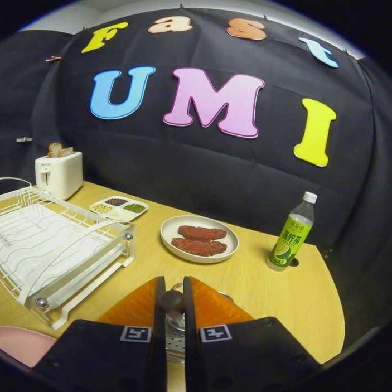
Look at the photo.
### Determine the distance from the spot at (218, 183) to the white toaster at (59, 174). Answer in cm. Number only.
53.9

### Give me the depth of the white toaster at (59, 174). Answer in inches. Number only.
17.3

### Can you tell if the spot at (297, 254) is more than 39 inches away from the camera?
no

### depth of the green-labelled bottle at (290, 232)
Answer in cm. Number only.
34.4

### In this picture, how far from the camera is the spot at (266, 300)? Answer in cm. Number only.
27.2

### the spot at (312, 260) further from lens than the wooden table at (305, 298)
yes

